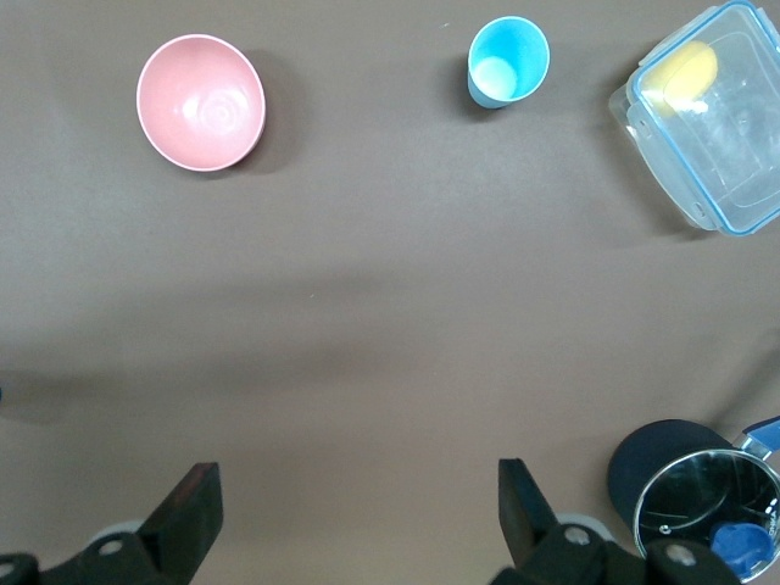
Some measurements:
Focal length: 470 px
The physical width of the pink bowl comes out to 13.2 centimeters.
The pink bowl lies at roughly 52.2 centimeters from the camera.
